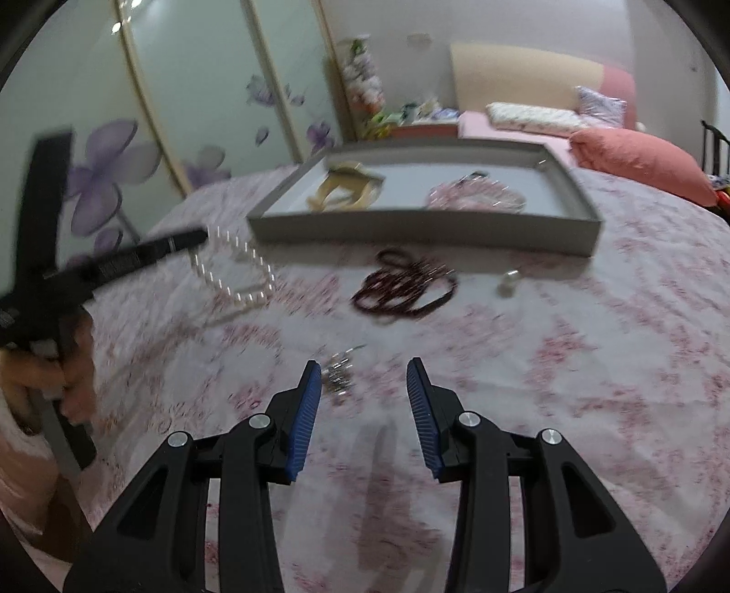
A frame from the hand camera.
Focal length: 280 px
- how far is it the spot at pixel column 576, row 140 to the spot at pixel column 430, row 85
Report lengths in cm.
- 119.3 cm
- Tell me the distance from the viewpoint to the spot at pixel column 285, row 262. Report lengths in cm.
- 24.7 cm
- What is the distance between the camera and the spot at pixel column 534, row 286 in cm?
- 16.9 cm
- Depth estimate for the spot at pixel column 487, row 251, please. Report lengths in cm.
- 20.2 cm
